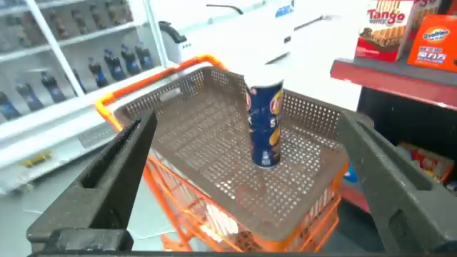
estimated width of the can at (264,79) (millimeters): 58
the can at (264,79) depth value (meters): 0.391
